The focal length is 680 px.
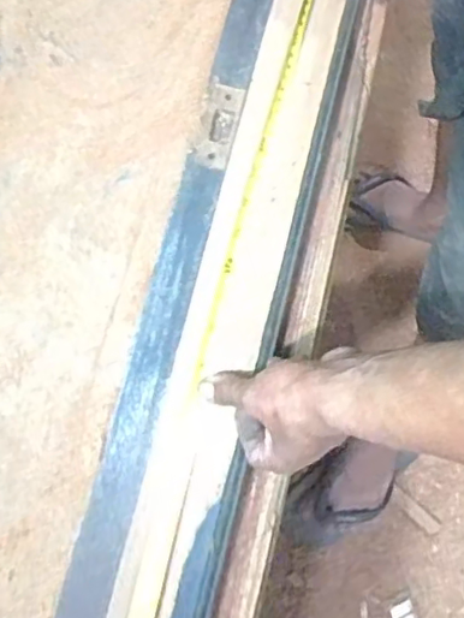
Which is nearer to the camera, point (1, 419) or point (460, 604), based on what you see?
point (1, 419)

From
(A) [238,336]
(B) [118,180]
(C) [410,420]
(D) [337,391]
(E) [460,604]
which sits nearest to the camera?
(C) [410,420]

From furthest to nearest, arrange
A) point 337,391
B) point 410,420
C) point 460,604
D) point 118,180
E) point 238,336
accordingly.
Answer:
point 460,604 → point 118,180 → point 238,336 → point 337,391 → point 410,420

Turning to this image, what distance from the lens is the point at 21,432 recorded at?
64.1cm

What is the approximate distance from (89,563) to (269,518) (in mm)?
141

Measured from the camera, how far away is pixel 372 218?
3.985 feet

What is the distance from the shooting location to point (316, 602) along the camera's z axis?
123.0cm

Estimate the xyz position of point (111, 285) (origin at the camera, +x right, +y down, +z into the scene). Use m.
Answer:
(-0.103, -0.026, 0.634)

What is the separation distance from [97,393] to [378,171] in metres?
0.760

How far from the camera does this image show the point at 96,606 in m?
0.585

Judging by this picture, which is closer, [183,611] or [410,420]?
[410,420]

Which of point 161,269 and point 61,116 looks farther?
point 61,116

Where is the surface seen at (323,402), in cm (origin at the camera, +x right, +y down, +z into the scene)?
(6.1, 5.7, 45.9)

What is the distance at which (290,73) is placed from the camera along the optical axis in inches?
21.70

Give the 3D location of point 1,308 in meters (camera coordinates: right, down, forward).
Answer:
(-0.195, -0.008, 0.645)

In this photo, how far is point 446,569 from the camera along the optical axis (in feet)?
3.942

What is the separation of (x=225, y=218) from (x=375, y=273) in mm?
711

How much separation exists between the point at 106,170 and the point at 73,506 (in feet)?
0.919

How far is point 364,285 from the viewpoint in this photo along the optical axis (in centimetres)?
122.2

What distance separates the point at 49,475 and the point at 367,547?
0.739 meters

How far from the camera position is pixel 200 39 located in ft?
2.041

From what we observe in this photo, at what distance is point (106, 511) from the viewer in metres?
0.590

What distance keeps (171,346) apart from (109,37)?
294 millimetres
